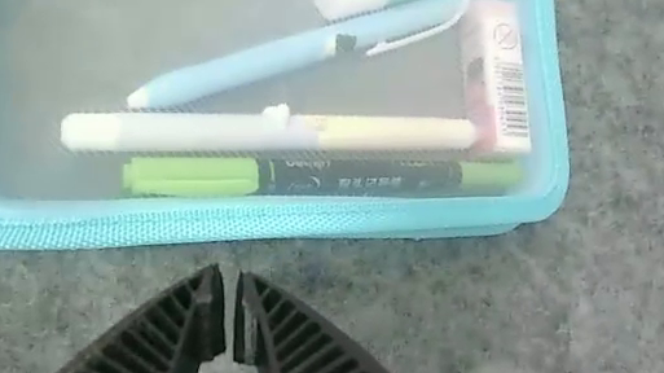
How far into the scene is the pink eraser located at (492, 71), counting from the camera? A rough figure will do.
~22 cm

What's the depth of the green pen located at (303, 175) in this frame? A rough figure will do.
~19 cm

The blue pen located at (303, 51) — depth? A rough figure will do.
~21 cm

What's the distance to the pouch located at (172, 38) from the camera position? A rough figure will do.
~20 cm

